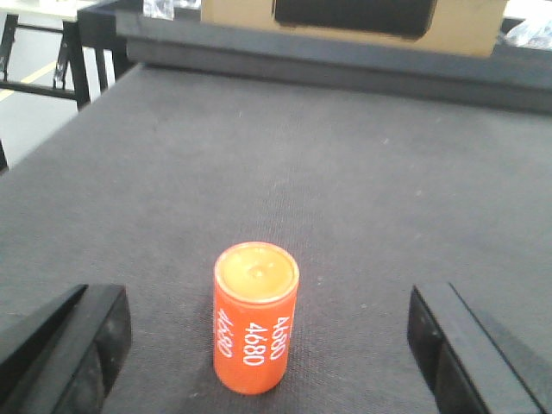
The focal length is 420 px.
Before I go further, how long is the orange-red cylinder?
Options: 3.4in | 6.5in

3.4in

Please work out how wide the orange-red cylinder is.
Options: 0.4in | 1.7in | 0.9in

1.7in

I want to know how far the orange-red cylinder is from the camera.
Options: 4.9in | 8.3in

8.3in

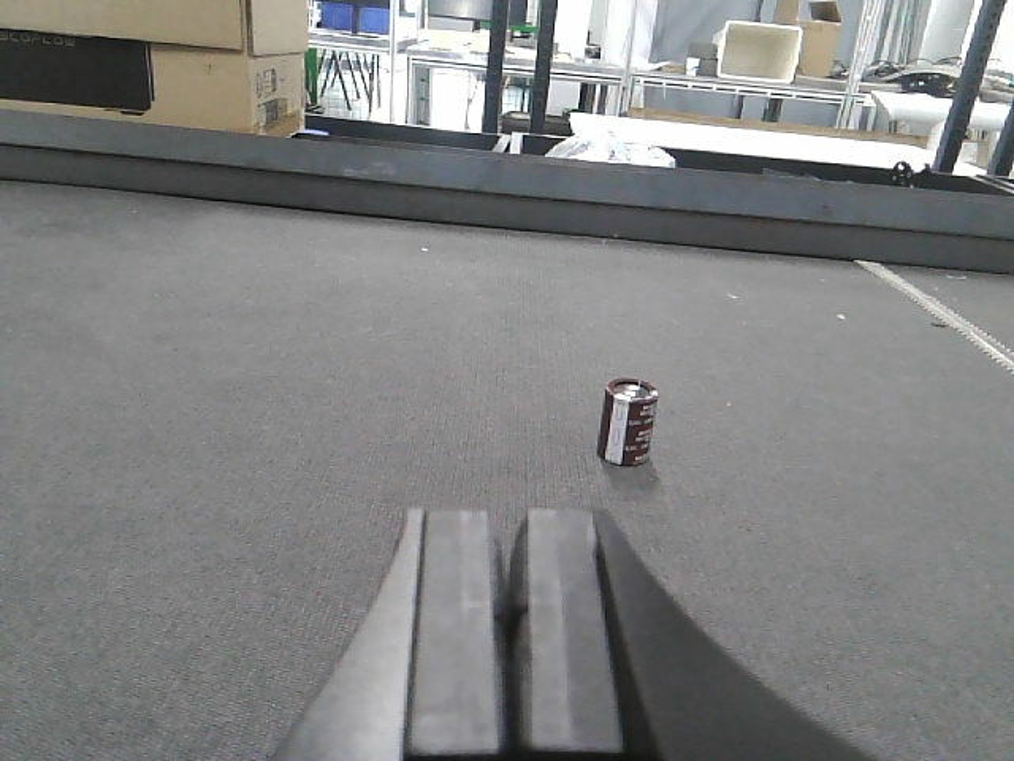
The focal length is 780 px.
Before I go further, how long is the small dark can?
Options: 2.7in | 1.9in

1.9in

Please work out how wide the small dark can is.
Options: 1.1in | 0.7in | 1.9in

1.1in

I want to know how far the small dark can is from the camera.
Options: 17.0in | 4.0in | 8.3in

17.0in

